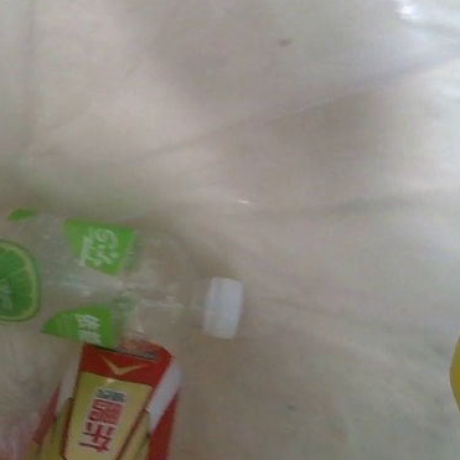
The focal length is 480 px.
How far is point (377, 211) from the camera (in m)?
0.17
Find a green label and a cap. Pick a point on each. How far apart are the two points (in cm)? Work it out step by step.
Green label: pixel (102, 247), depth ≈ 25.1 cm
Cap: pixel (226, 293), depth ≈ 25.2 cm
Offset across the image ≈ 6.9 cm
Depth offset = 25.2 − 25.1 = 0.1 cm
Total distance = √(offset across the image² + depth offset²) = √(6.9² + 0.1²) = 6.9 cm
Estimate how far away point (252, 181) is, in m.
0.20
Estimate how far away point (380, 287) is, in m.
0.17
